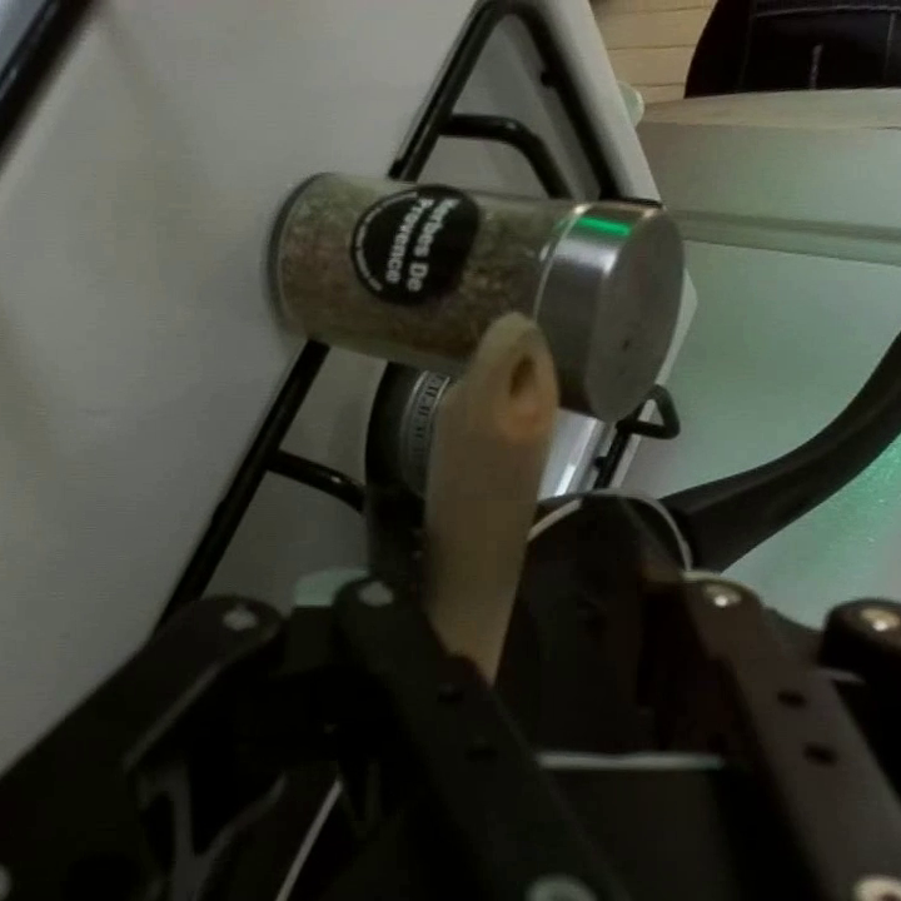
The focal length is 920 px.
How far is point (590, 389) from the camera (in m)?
0.183
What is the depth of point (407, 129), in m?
0.259
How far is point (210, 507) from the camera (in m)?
0.238
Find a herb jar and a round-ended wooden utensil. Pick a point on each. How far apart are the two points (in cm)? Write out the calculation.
Herb jar: pixel (329, 268), depth ≈ 21.5 cm
Round-ended wooden utensil: pixel (491, 501), depth ≈ 15.1 cm
Offset in the image plane ≈ 5.7 cm
Depth offset = 21.5 - 15.1 = 6.4 cm
Distance = √(offset in the image plane² + depth offset²) = √(5.7² + 6.4²) = 8.6 cm
